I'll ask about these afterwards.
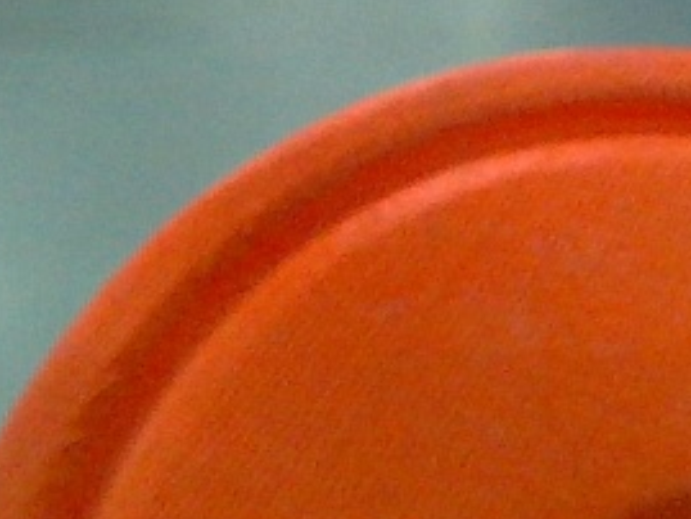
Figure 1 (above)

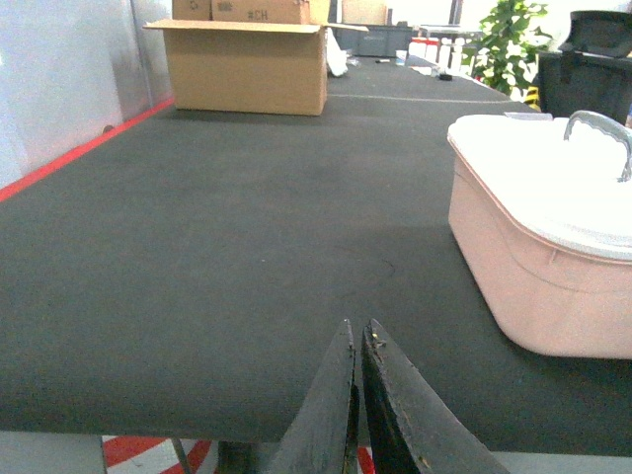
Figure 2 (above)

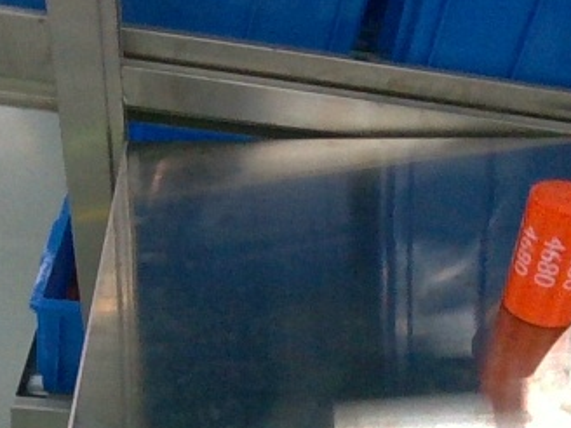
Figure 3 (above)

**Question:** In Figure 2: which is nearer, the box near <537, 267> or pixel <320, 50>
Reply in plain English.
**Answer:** Comparing the box near <537, 267> with pixel <320, 50>, the nearer to the camera is the box near <537, 267>.

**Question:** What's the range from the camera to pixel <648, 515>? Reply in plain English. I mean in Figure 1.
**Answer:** The estimated depth of pixel <648, 515> from the camera is 9.9 centimeters.

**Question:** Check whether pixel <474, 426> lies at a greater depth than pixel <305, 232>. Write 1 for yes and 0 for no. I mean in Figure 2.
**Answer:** 0

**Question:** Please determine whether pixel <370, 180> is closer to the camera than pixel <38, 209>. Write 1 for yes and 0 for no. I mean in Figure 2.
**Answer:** 0

